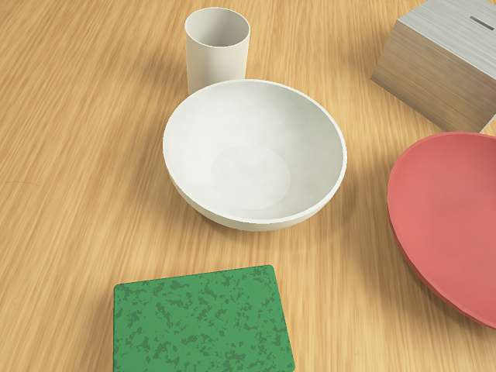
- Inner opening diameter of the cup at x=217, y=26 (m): 0.055
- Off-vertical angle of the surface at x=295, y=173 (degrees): 61
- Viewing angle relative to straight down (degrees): 34
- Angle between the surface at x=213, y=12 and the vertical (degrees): 0
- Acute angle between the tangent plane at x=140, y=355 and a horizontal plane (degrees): 0
